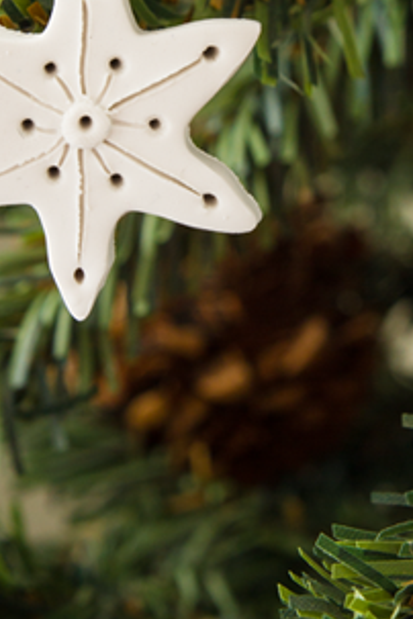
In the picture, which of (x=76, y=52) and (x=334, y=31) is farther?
(x=334, y=31)

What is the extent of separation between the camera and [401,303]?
615 mm

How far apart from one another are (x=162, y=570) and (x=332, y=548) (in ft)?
0.95

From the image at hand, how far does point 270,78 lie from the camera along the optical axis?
0.28m

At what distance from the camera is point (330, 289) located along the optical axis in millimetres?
566

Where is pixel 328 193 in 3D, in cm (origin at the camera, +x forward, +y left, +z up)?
(65, -7, 7)

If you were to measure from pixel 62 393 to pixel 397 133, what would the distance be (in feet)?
1.05

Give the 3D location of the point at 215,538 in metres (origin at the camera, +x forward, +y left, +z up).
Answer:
(0.51, 0.00, -0.10)

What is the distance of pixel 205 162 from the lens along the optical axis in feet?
0.81

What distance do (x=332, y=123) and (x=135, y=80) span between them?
125mm

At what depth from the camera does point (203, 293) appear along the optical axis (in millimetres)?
540

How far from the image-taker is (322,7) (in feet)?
1.00

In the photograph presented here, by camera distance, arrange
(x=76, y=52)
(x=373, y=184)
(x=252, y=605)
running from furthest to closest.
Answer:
(x=373, y=184)
(x=252, y=605)
(x=76, y=52)

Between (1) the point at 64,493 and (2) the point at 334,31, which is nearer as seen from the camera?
(2) the point at 334,31

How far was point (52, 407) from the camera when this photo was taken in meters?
0.36

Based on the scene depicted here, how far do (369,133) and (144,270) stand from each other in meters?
0.28

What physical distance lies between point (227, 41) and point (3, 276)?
0.14 meters

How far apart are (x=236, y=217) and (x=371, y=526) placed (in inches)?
10.3

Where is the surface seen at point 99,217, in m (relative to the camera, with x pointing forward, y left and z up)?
(0.25, 0.02, 0.02)

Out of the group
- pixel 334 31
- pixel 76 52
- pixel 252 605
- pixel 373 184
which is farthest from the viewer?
pixel 373 184

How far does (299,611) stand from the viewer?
0.80ft

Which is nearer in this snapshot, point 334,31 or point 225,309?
point 334,31

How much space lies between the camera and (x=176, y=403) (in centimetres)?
53
